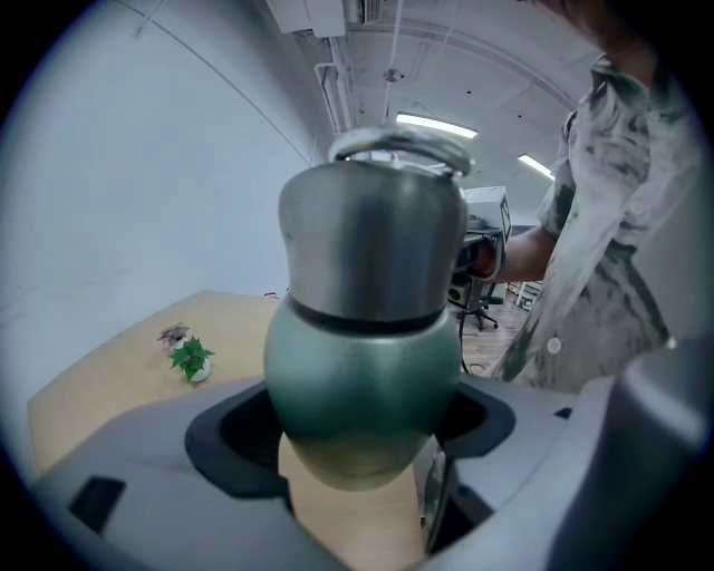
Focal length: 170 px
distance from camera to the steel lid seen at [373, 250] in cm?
about 8.9 cm
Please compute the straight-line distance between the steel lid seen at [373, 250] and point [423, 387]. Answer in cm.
about 8.5 cm
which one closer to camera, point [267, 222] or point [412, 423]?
point [412, 423]
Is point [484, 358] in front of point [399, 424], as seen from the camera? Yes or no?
no
